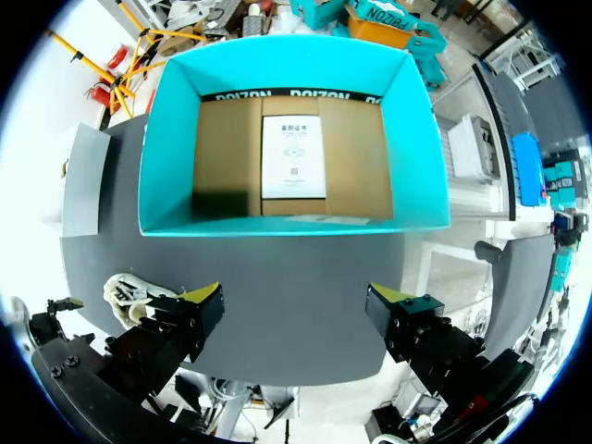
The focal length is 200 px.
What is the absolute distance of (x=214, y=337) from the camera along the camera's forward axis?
34.8cm

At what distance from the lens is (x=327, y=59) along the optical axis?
23.4 cm

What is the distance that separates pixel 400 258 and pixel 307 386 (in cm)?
38.4

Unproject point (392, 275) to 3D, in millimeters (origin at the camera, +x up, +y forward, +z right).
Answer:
(-113, 353, 195)

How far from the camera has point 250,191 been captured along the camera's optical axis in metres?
0.34

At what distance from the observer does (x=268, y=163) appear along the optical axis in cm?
34.4

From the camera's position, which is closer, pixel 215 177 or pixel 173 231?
pixel 173 231

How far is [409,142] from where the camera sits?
10.40 inches

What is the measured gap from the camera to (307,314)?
0.35 meters

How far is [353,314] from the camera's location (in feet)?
1.16

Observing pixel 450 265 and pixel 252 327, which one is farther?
pixel 450 265

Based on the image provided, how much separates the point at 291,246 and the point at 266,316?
0.499 ft

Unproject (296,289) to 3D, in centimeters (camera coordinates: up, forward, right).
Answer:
(-13.0, 35.0, -0.1)

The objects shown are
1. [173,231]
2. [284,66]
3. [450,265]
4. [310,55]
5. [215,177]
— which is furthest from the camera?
[450,265]

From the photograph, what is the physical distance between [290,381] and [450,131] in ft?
5.32

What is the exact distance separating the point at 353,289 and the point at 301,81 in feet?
1.33

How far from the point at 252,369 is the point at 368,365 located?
28.2 cm

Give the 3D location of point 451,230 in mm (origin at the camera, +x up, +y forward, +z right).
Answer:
(-77, 1019, 1052)

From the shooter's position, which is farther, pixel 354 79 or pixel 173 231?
pixel 354 79

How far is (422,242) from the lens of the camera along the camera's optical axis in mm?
1035

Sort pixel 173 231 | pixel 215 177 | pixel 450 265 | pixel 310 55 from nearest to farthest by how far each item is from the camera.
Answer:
pixel 173 231
pixel 310 55
pixel 215 177
pixel 450 265

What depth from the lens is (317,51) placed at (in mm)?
217

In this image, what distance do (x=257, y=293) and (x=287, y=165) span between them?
24.6 centimetres
